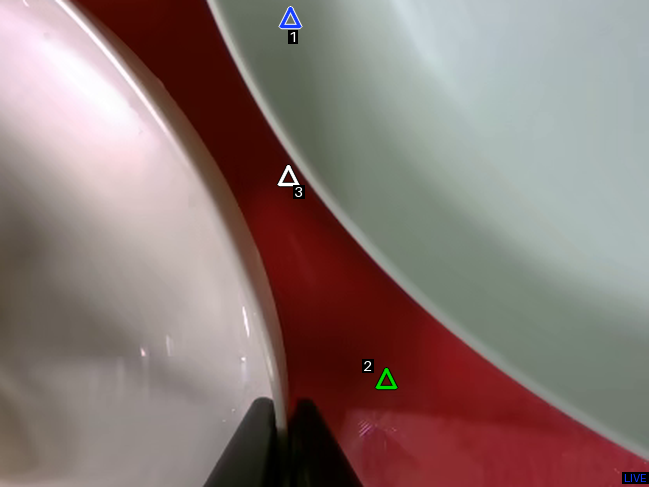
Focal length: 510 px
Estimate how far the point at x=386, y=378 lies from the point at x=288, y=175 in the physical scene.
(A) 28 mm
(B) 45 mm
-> B
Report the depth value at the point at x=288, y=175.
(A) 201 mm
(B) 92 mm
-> B
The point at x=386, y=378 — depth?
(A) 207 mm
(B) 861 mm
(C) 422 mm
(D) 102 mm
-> D
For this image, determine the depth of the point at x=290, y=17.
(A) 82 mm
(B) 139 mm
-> A
